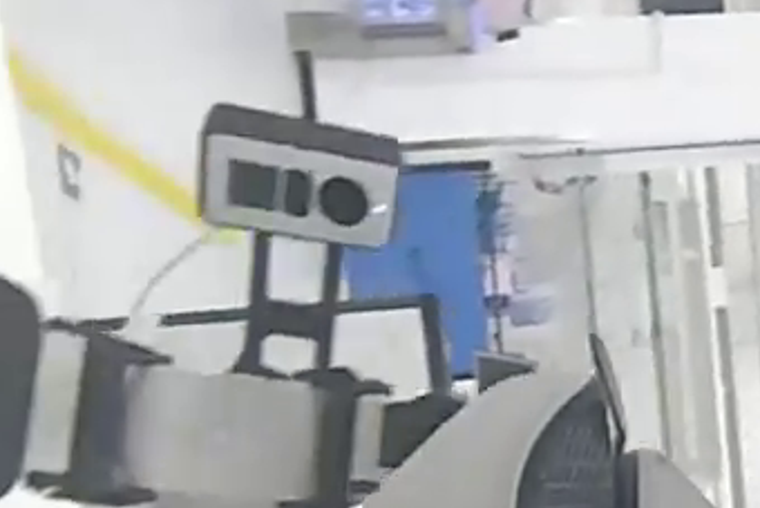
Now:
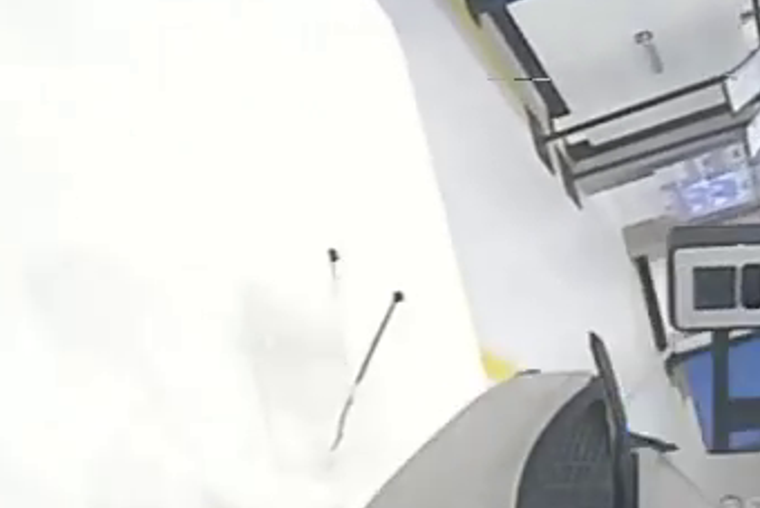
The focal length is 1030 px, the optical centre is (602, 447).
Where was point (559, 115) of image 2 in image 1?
out of view
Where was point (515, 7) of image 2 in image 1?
out of view
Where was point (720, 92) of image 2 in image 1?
out of view
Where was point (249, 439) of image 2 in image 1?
out of view
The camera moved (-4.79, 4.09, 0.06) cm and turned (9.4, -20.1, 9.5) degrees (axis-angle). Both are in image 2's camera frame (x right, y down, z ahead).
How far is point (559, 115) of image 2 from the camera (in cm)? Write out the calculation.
Same point in image 1: out of view, so can't triangulate
Estimated depth ≈ 433.0 cm
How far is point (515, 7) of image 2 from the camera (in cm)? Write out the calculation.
Same point in image 1: out of view, so can't triangulate
Estimated depth ≈ 364.7 cm
